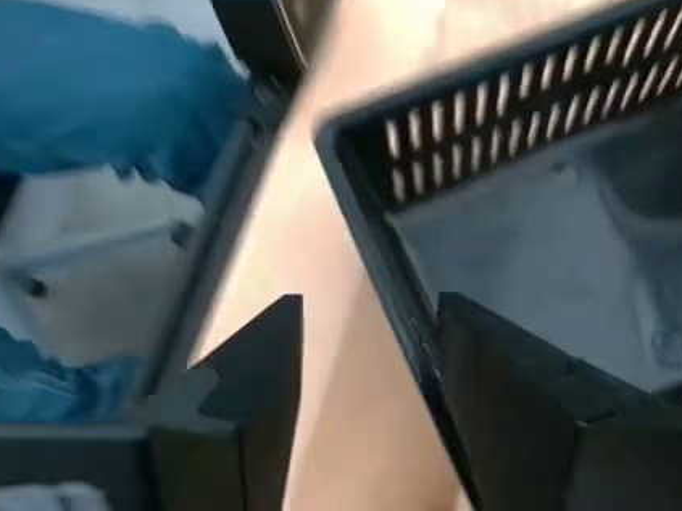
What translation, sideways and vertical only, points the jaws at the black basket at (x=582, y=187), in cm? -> 8.2 centimeters right, 0.4 centimeters up
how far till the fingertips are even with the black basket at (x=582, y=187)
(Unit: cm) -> 8.0 centimeters
